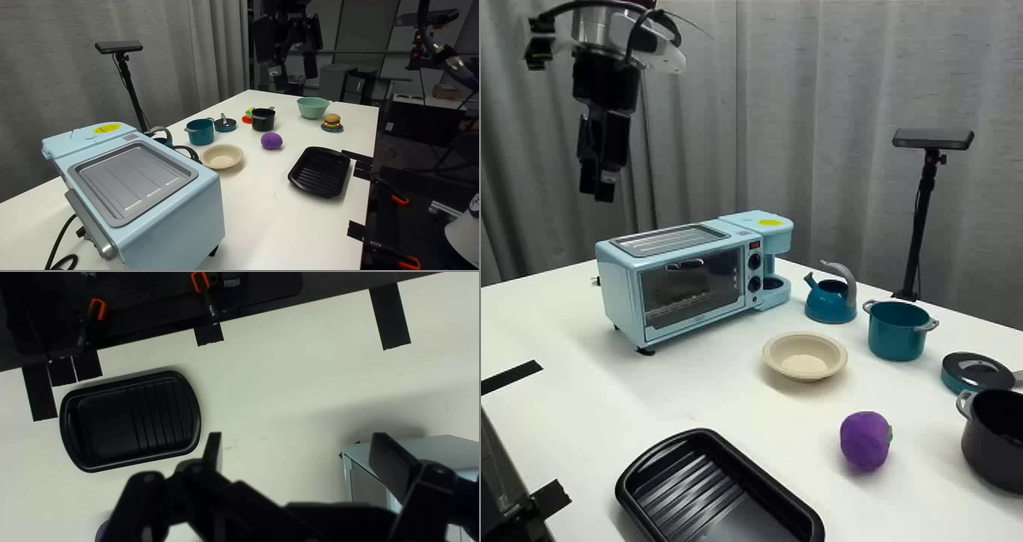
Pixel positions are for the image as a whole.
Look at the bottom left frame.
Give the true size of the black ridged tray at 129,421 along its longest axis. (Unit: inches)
~10.2 in

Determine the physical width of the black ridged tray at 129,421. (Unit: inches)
~6.1 in

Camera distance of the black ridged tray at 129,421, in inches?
~20.4 in

